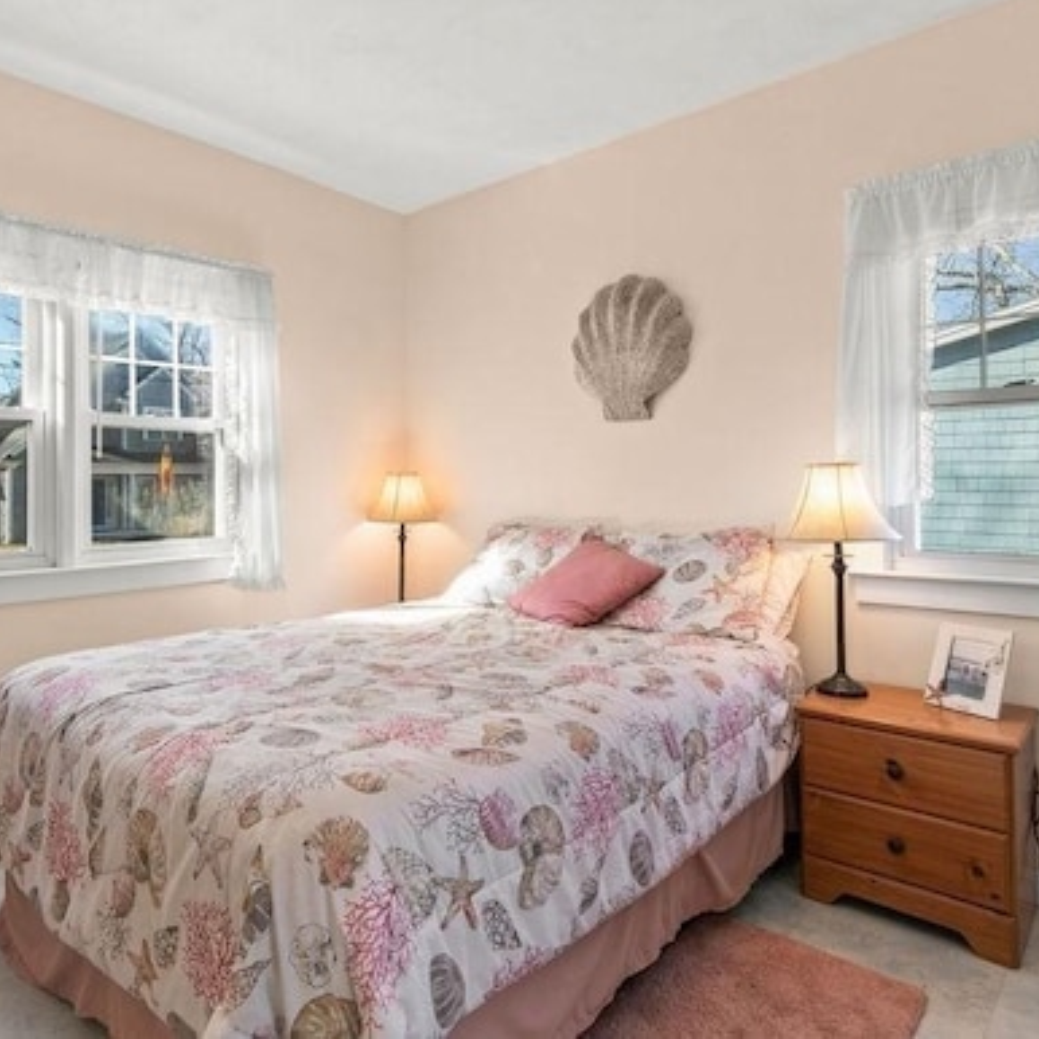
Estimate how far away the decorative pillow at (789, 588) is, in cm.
270.1
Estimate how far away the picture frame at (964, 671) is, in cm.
228.7
